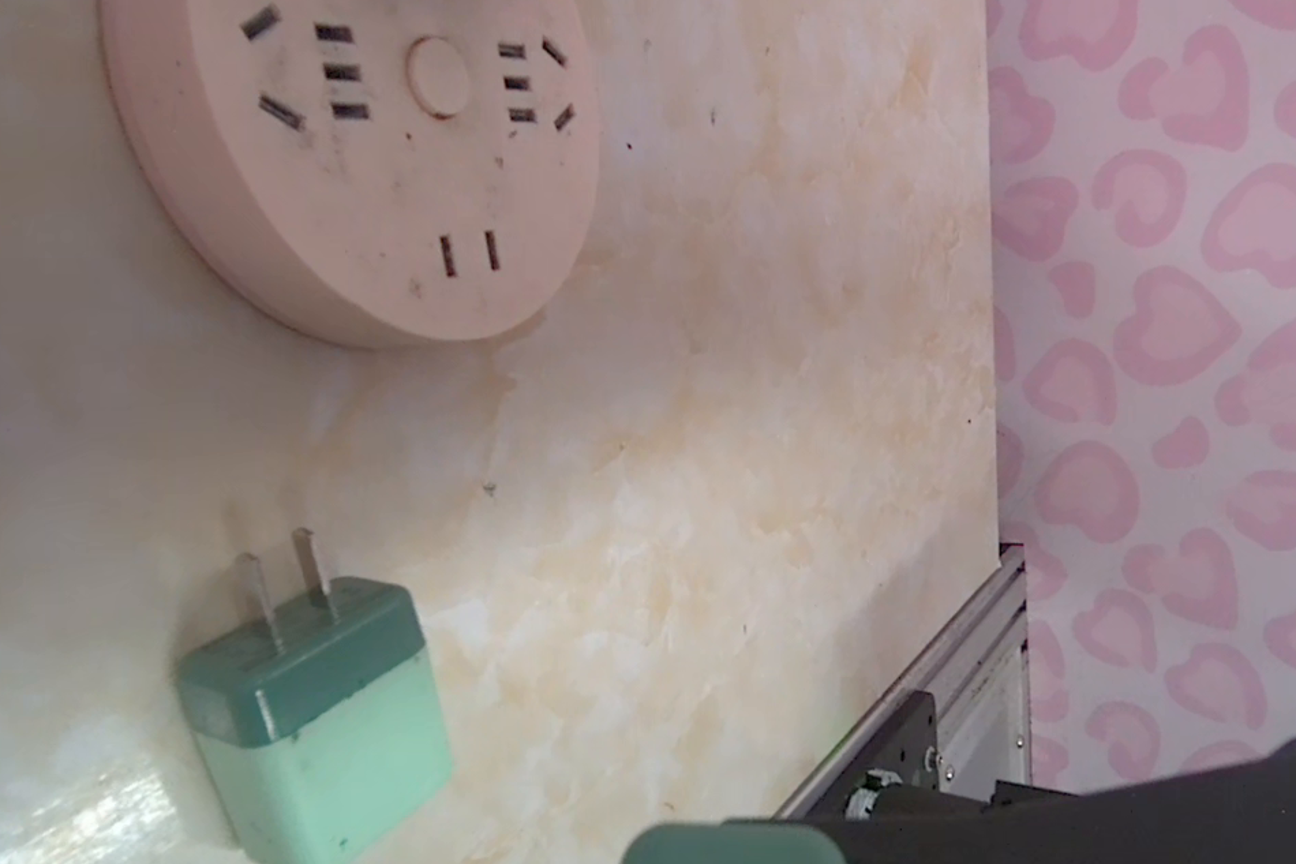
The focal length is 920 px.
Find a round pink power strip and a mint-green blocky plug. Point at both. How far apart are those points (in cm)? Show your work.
Round pink power strip: pixel (355, 103), depth ≈ 17.2 cm
Mint-green blocky plug: pixel (310, 699), depth ≈ 17.3 cm
Difference in the image plane ≈ 10.6 cm
Depth difference = 17.3 - 17.2 = 0.1 cm
Distance = √(difference in the image plane² + depth difference²) = √(10.6² + 0.1²) = 10.6 cm
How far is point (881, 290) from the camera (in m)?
0.44
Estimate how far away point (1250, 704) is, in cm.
63.0
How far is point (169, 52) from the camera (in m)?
0.15
